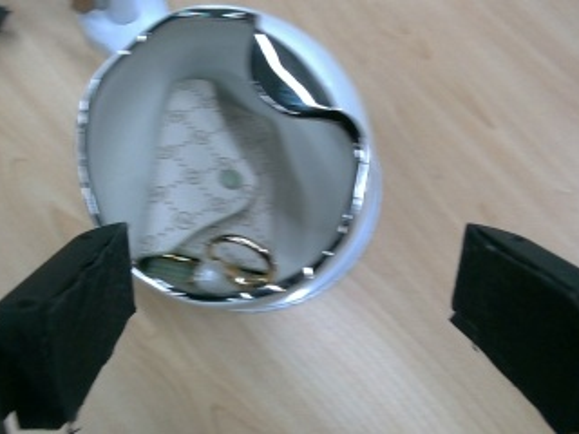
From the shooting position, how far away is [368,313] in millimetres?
256

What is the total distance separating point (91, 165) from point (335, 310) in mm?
165

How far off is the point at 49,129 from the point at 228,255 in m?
0.162

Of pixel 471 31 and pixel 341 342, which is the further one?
pixel 471 31

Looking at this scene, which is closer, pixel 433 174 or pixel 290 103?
pixel 290 103

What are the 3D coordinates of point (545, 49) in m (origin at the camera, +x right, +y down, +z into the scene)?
(0.207, -0.136, 0.334)

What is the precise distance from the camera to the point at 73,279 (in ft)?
0.217

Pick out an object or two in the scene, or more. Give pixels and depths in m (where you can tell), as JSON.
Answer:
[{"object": "patterned cream pouch", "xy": [205, 176], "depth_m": 0.187}, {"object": "gold ring", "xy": [243, 259]}]

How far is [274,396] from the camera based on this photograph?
23.4 centimetres

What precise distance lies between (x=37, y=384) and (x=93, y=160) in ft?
0.445

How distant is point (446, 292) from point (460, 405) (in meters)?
0.070

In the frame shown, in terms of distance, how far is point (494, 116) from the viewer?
0.309 meters

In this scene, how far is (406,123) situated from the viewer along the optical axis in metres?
0.294

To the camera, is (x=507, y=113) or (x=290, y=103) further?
(x=507, y=113)

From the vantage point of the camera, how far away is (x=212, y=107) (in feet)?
0.640

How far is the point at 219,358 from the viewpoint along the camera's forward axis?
23.3 centimetres

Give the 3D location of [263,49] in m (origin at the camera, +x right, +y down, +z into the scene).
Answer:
(-0.010, -0.065, 0.153)

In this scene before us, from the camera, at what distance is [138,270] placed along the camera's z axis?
16.9 cm
